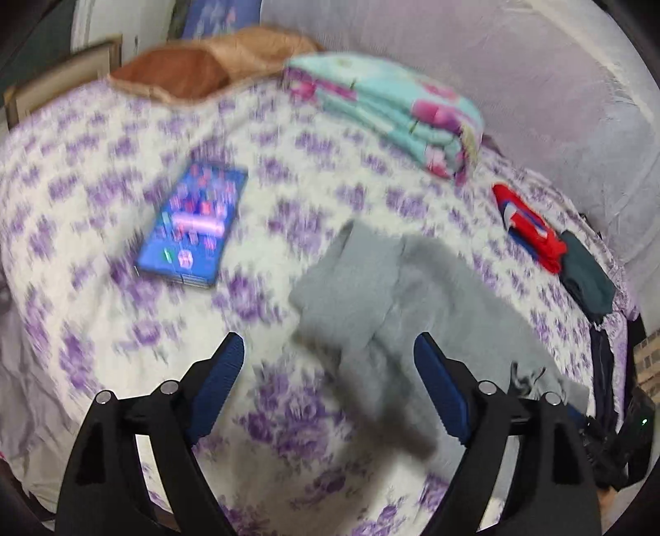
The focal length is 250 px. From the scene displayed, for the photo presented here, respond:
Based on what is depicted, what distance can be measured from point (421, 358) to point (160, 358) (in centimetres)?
15.6

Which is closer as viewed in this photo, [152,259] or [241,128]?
[152,259]

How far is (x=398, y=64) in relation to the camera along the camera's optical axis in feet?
1.912

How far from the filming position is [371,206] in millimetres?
297

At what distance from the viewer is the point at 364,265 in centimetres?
17.7

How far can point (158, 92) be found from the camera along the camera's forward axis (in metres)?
0.290

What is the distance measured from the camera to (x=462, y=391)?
7.0cm

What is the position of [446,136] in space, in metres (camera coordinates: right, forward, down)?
(0.211, 0.372, -0.241)

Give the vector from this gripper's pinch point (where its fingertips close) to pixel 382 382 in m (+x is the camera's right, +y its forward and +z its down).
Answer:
(0.037, 0.026, 0.040)

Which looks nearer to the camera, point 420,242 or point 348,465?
point 348,465

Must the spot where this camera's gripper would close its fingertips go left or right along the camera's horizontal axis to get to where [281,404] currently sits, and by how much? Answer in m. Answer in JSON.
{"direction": "left", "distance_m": 0.030}

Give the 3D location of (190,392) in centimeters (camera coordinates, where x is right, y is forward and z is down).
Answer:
(-4.5, 6.7, 3.9)

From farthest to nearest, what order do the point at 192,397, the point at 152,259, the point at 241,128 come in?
the point at 241,128
the point at 152,259
the point at 192,397

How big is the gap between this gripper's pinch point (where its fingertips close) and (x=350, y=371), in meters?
0.043

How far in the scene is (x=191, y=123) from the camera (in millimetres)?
278

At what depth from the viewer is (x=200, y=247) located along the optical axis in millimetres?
191

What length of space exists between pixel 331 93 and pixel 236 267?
419 millimetres

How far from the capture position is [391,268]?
0.181 m

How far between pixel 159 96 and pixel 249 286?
0.407 meters

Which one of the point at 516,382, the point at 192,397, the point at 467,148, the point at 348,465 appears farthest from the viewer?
the point at 467,148

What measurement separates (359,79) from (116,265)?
490 mm

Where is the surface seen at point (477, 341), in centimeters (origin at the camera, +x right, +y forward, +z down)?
(15.5, 22.3, 7.3)

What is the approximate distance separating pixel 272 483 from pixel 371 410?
0.084 m

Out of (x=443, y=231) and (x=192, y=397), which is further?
(x=443, y=231)

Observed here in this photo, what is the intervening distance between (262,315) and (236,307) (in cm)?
2.0

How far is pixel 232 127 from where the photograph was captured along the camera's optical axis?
300 millimetres

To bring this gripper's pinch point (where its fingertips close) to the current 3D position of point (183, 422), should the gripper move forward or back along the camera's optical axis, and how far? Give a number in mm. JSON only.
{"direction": "back", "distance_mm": 74}
